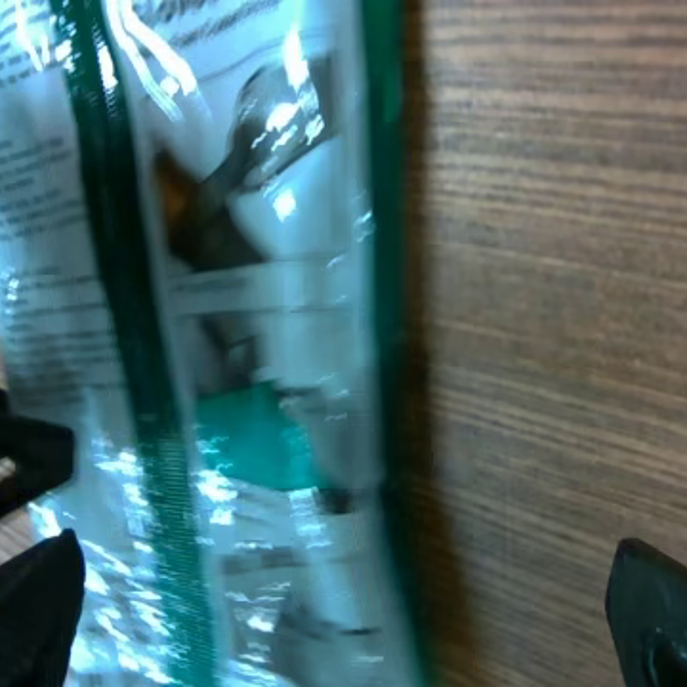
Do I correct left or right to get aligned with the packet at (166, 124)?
left
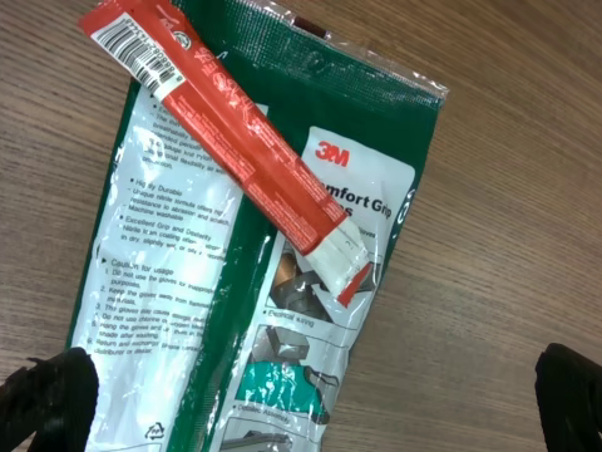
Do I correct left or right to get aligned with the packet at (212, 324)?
left
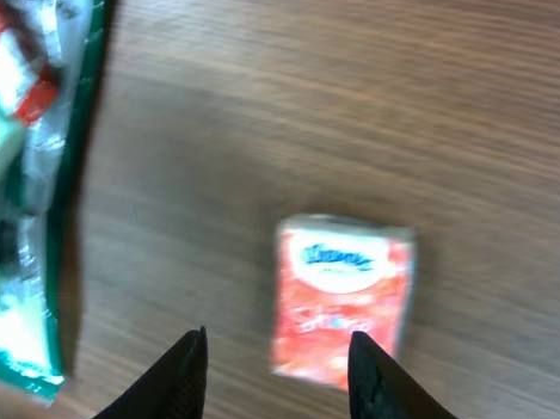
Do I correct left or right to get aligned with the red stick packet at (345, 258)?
right
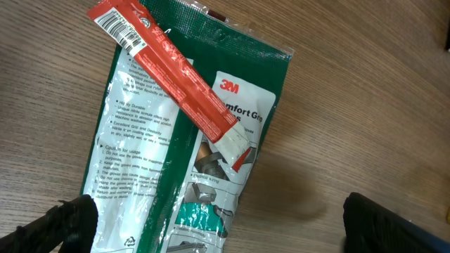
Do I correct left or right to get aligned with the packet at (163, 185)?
left
